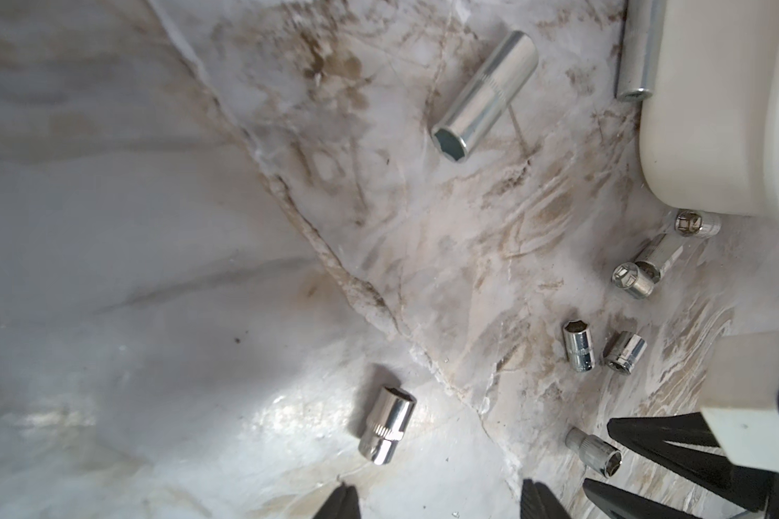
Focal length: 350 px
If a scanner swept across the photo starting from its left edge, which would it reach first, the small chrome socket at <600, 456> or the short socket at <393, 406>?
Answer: the short socket
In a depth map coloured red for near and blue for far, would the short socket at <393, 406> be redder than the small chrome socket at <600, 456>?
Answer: yes
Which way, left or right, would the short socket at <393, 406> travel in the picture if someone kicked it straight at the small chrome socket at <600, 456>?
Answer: right
